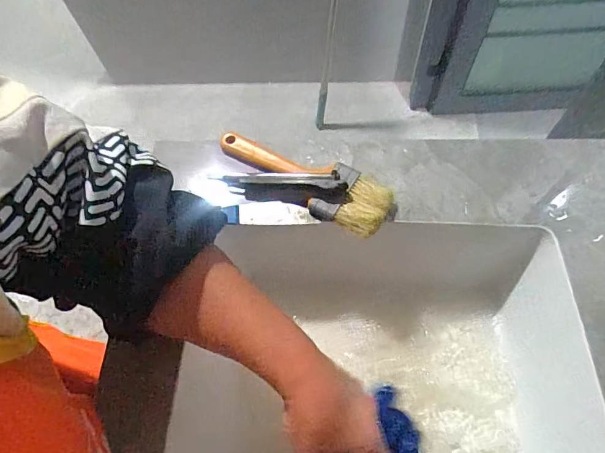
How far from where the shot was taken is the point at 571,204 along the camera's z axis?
382mm

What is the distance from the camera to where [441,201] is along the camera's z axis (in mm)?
391

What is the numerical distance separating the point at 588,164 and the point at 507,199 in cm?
9.3

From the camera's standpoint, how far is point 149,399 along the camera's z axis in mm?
307

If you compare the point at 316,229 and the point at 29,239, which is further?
the point at 316,229

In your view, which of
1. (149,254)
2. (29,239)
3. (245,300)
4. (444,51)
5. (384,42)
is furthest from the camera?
(384,42)

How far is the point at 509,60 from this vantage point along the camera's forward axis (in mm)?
1236

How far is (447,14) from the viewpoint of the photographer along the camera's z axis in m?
1.18

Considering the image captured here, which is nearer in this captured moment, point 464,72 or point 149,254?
point 149,254

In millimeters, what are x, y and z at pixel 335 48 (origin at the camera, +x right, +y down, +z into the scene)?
(112, -602, 1392)

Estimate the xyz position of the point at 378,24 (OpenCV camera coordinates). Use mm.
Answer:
(244, -646, 1323)

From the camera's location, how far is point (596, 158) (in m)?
0.40

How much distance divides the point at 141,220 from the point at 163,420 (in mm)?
160

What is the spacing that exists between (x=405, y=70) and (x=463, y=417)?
1.34 metres

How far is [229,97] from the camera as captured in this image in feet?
5.38

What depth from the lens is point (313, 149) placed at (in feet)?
1.39

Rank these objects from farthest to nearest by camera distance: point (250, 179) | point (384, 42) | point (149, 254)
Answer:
point (384, 42), point (250, 179), point (149, 254)

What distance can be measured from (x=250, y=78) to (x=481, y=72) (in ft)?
2.72

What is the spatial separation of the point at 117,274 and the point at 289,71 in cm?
141.7

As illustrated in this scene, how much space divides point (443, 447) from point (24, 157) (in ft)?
1.39

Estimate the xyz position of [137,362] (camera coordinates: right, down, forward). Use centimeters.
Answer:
(-12.0, 9.9, 30.1)

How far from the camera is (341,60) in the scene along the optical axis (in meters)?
1.45

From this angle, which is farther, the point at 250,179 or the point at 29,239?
the point at 250,179
